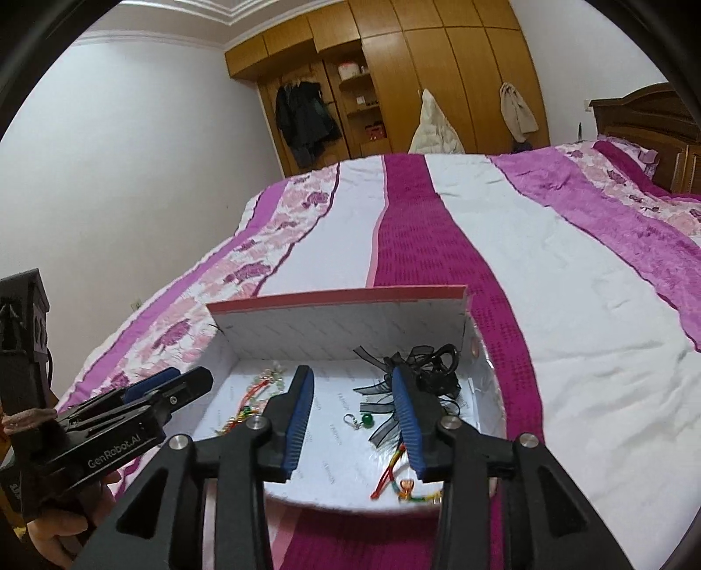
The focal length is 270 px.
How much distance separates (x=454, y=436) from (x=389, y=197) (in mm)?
905

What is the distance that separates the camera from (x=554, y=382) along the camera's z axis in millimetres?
177

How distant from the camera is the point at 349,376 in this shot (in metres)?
0.26

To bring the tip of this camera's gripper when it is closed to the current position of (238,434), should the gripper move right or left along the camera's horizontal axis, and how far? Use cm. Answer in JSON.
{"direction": "left", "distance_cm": 3.5}

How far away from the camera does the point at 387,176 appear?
97.3 centimetres

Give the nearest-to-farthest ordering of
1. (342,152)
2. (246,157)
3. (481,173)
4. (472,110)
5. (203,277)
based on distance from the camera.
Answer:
(203,277) → (481,173) → (472,110) → (246,157) → (342,152)

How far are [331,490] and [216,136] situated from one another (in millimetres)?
2670

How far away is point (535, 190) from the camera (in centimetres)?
67.5

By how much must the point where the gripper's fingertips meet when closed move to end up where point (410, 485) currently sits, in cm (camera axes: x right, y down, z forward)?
(4.1, 9.0, 2.6)

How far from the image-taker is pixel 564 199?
0.57 meters

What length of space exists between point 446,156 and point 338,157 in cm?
208.8

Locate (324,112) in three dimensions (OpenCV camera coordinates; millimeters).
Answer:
(-282, -2067, 2352)

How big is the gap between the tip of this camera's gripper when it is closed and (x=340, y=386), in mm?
128

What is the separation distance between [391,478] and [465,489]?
132 millimetres

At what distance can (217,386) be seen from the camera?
0.905ft

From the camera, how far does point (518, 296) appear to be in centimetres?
28.6

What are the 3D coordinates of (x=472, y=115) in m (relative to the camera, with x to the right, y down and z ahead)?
(1.075, -1.668, 1.768)

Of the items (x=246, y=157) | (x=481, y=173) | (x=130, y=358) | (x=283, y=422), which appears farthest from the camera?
(x=246, y=157)

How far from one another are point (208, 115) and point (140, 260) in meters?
1.49

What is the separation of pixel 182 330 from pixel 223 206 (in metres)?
2.05

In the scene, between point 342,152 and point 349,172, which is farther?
point 342,152

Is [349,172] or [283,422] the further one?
[349,172]

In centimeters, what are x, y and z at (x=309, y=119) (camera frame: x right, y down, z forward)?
(-44.7, -198.9, 238.3)

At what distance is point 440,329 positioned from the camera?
8.98 inches

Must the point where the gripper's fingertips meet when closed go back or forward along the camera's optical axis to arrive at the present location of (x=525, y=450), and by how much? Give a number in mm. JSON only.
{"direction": "back", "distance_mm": 70}

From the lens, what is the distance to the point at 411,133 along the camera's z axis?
2008mm

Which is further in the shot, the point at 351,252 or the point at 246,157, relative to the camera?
the point at 246,157
